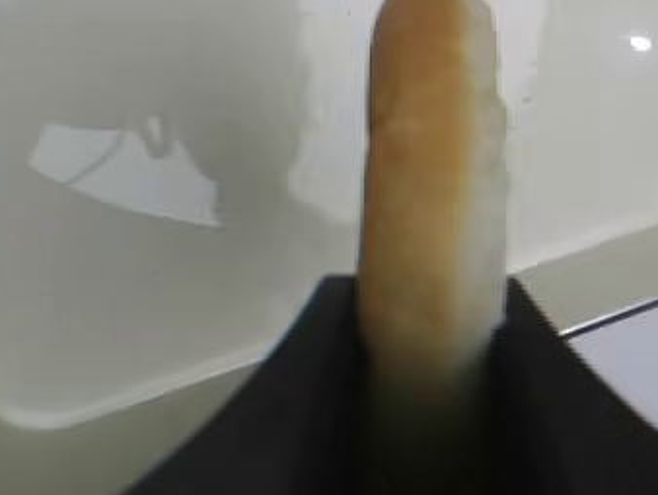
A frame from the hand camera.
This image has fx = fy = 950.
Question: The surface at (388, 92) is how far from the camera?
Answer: 10.9 cm

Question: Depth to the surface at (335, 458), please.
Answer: 8.9 cm

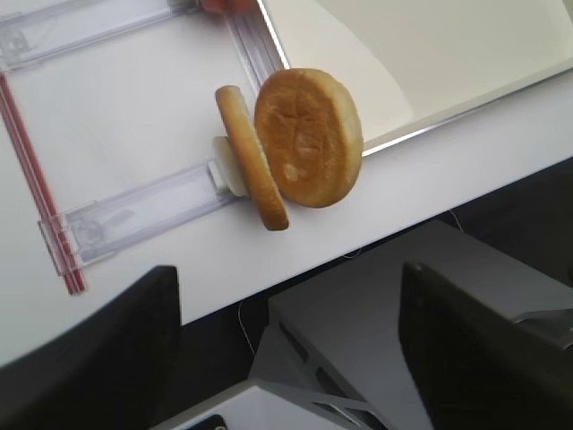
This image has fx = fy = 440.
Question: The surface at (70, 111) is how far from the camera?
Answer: 30.5 cm

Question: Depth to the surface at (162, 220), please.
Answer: 30.7 cm

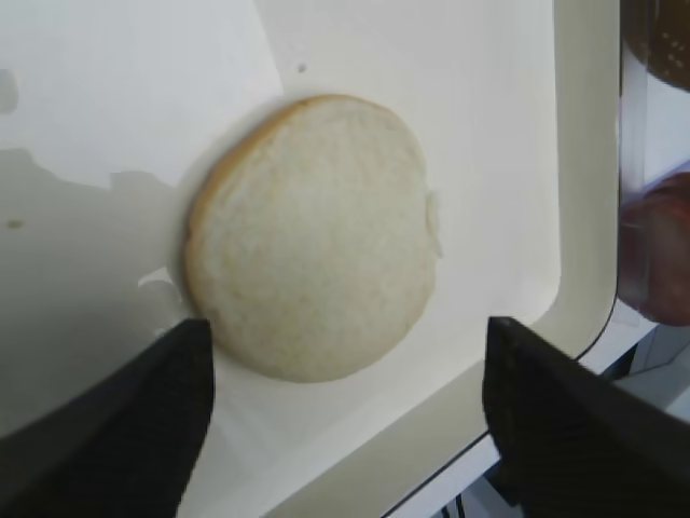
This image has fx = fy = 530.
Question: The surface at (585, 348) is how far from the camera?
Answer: 25.2 cm

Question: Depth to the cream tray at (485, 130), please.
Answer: 21.5 cm

